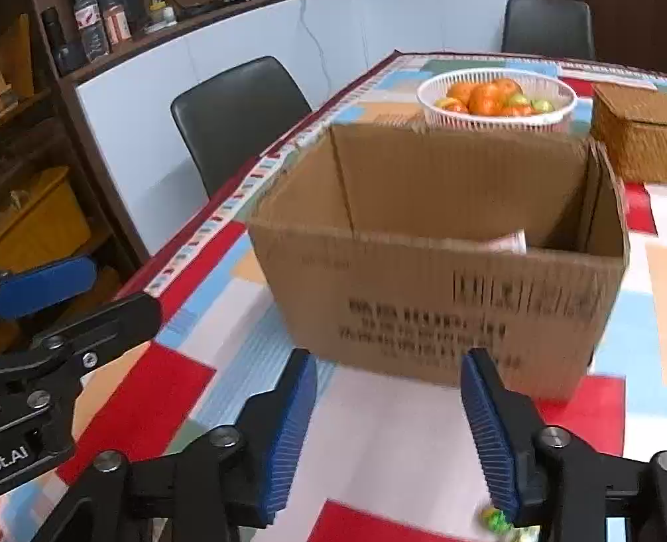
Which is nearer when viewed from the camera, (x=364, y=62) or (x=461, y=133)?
(x=461, y=133)

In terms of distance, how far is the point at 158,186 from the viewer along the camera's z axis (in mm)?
1093

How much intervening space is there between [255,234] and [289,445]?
18.8 cm

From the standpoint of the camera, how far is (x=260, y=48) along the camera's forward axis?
130.0 cm

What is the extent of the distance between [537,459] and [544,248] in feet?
1.031

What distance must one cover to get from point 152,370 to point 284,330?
147mm

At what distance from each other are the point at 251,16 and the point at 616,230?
4.649 ft

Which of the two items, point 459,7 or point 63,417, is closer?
point 63,417

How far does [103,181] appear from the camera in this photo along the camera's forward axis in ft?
3.227

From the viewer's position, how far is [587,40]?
1209 mm

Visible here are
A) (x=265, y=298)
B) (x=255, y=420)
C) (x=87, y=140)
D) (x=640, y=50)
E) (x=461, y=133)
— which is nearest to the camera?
(x=255, y=420)

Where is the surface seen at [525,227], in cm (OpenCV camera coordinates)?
(17.0, -3.8, 33.4)

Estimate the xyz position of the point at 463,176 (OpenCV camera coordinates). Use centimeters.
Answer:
(11.0, -8.0, 32.8)

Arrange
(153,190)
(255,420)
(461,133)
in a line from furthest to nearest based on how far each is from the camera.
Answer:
(153,190) → (461,133) → (255,420)

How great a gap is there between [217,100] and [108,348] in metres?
0.905

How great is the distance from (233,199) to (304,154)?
30.1 centimetres

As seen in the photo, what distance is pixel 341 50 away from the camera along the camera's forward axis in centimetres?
174.0

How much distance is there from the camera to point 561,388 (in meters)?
0.250

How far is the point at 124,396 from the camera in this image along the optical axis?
0.363 m

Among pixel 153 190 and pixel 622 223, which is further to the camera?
pixel 153 190

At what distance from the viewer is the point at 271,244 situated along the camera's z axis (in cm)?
26.2

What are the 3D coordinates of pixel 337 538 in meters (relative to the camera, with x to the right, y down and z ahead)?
(-0.004, 0.183, 0.237)

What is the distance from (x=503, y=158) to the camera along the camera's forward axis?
0.985 ft
